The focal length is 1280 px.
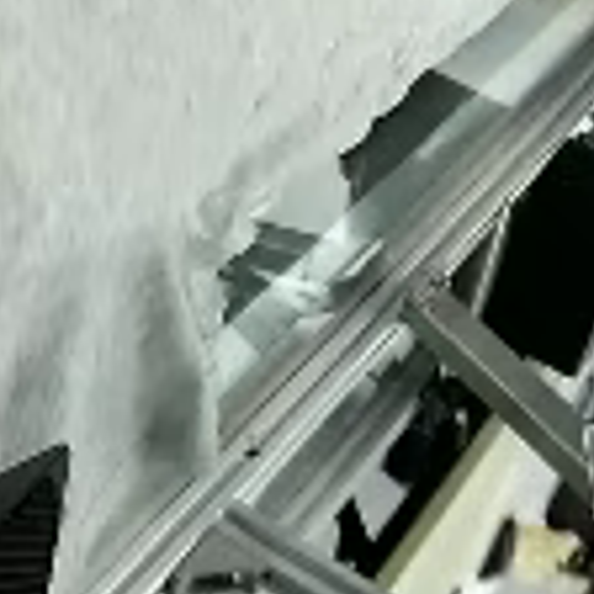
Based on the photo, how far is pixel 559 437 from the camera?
0.596m

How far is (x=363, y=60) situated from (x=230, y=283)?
3.72 inches

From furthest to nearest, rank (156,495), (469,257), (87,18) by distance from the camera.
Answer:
(469,257), (156,495), (87,18)

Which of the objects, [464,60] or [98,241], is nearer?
[98,241]

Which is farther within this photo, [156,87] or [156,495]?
[156,495]

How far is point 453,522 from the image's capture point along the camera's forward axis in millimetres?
1019

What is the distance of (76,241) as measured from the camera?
0.344 m

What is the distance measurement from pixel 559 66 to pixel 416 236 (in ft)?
0.630

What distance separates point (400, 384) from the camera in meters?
0.766

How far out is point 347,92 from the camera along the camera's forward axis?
463 mm

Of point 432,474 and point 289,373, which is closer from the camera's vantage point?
point 289,373

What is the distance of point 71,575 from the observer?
463 millimetres

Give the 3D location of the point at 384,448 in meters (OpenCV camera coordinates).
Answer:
(0.053, 0.091, 0.768)

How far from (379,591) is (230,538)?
0.066 m

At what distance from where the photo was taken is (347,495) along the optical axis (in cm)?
73.7

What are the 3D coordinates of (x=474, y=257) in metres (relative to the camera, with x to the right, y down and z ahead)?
(0.107, -0.024, 0.764)

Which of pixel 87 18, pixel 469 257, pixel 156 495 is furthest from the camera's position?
pixel 469 257

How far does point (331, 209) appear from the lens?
54.0cm

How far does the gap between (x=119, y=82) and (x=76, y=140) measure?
0.019 metres

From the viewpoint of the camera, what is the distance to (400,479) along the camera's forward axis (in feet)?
2.759

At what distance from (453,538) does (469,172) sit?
0.449m

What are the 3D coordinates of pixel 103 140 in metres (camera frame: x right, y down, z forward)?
(-0.050, -0.040, 0.330)

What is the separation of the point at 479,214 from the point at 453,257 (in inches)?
1.61
